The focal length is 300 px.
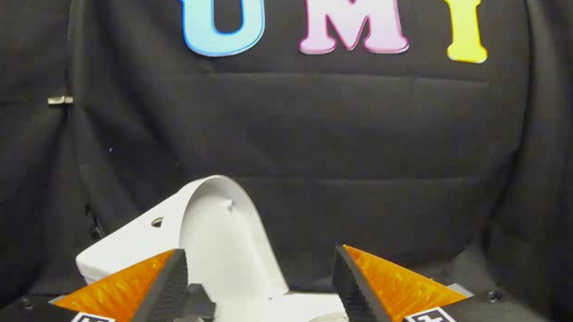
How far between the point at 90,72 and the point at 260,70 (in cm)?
68.9

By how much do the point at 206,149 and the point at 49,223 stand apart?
30.01 inches

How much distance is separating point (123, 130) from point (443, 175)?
1157mm

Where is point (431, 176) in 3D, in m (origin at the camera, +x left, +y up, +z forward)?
(-0.507, -0.072, 0.961)

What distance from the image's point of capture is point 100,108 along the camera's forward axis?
948 mm

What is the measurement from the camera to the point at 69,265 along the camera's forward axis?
0.978 m

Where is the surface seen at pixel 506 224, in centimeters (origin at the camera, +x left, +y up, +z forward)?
(-88.0, -31.6, 93.1)

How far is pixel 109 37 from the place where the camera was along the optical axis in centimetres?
91.3

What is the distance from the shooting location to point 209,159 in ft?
3.184

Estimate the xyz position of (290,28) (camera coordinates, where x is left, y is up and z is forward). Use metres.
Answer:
(-0.019, 0.490, 0.885)

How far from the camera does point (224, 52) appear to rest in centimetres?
90.3

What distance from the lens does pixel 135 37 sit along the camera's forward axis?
2.947 ft

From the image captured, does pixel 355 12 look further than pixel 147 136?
No

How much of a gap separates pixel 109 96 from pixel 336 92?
81.9 centimetres

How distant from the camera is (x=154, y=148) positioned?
98.9 centimetres

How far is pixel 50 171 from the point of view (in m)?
0.890

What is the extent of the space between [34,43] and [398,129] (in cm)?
138.7

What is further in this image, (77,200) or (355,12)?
(77,200)

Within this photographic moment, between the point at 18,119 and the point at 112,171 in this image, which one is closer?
the point at 18,119

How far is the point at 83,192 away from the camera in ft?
3.388

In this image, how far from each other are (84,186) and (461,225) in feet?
5.003
